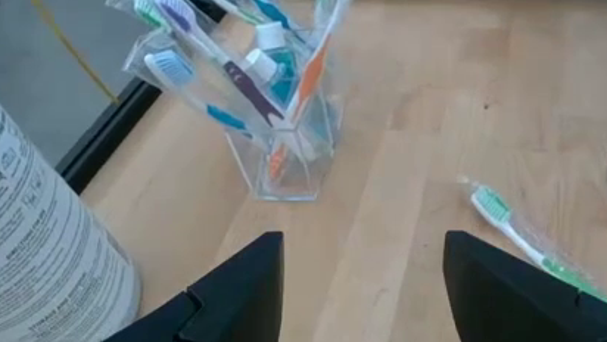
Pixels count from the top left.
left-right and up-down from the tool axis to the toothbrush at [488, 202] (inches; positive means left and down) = (-4, 3)
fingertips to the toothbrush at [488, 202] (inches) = 10
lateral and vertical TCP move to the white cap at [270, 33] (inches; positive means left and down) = (2, -1)
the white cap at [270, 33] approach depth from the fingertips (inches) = 12
